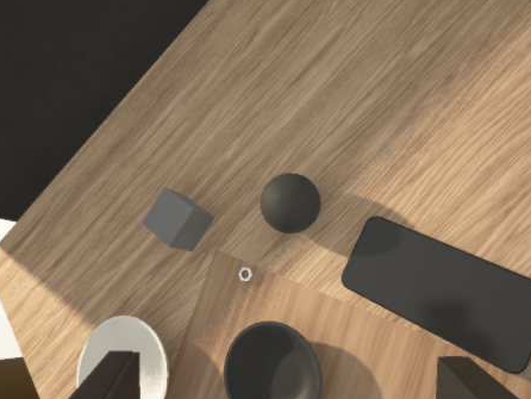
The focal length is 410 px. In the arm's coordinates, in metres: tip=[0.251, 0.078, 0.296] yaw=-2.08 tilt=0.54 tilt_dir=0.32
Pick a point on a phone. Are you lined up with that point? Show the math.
Phone: at (450, 293)
Going straight down, the gripper lands at: (394, 334)
Error right in the image ≈ 0.046 m
Error up in the image ≈ 0.033 m
Image right, in the arm's axes = (cos(yaw), sin(yaw)) = (cos(-2.08), sin(-2.08)) = (-0.487, -0.873)
Image up, in the arm's axes = (-sin(yaw), cos(yaw)) = (0.873, -0.487)
Move = error right × image right + error up × image up = 0.046 × (-0.487, -0.873) + 0.033 × (0.873, -0.487) = (0.006, -0.056) m
Goal = tip + move = (0.251, 0.078) + (0.006, -0.056) = (0.257, 0.022) m
Length of the move = √(0.006² + (-0.056)²) = 0.056 m
Lined up (within 0.02 m)? 0.056 ≥ 0.02, so no
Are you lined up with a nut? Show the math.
Nut: at (250, 274)
Going straight down, the gripper lands at: (394, 334)
Error right in the image ≈ -0.129 m
Error up in the image ≈ 0.051 m
Image right, in the arm's axes = (cos(yaw), sin(yaw)) = (cos(-2.08), sin(-2.08)) = (-0.487, -0.873)
Image up, in the arm's axes = (-sin(yaw), cos(yaw)) = (0.873, -0.487)
Move = error right × image right + error up × image up = -0.129 × (-0.487, -0.873) + 0.051 × (0.873, -0.487) = (0.107, 0.088) m
Goal = tip + move = (0.251, 0.078) + (0.107, 0.088) = (0.358, 0.166) m
Length of the move = √(0.107² + 0.088²) = 0.139 m
Lined up (within 0.02 m)? 0.139 ≥ 0.02, so no
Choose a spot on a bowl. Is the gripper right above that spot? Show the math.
Bowl: at (273, 379)
Going straight down, the gripper lands at: (394, 334)
Error right in the image ≈ -0.107 m
Error up in the image ≈ -0.042 m
Image right, in the arm's axes = (cos(yaw), sin(yaw)) = (cos(-2.08), sin(-2.08)) = (-0.487, -0.873)
Image up, in the arm's axes = (-sin(yaw), cos(yaw)) = (0.873, -0.487)
Move = error right × image right + error up × image up = -0.107 × (-0.487, -0.873) + (-0.042) × (0.873, -0.487) = (0.015, 0.114) m
Goal = tip + move = (0.251, 0.078) + (0.015, 0.114) = (0.266, 0.192) m
Length of the move = √(0.015² + 0.114²) = 0.115 m
Lined up (within 0.02 m)? 0.115 ≥ 0.02, so no
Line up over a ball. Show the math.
Ball: at (289, 203)
Going straight down, the gripper lands at: (394, 334)
Error right in the image ≈ -0.072 m
Error up in the image ≈ 0.108 m
Image right, in the arm's axes = (cos(yaw), sin(yaw)) = (cos(-2.08), sin(-2.08)) = (-0.487, -0.873)
Image up, in the arm's axes = (-sin(yaw), cos(yaw)) = (0.873, -0.487)
Move = error right × image right + error up × image up = -0.072 × (-0.487, -0.873) + 0.108 × (0.873, -0.487) = (0.129, 0.010) m
Goal = tip + move = (0.251, 0.078) + (0.129, 0.010) = (0.380, 0.088) m
Length of the move = √(0.129² + 0.010²) = 0.129 m
Lined up already (within 0.02 m)? 0.129 ≥ 0.02, so no
